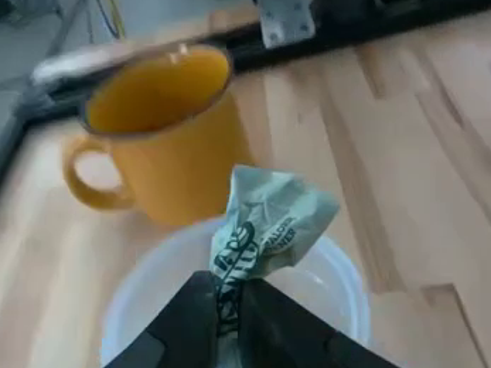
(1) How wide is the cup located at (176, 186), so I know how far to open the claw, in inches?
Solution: 5.1
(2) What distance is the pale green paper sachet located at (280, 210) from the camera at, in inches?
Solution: 4.2
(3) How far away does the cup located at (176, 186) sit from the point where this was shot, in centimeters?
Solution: 30.7
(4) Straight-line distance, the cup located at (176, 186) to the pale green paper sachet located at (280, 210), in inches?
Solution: 7.9
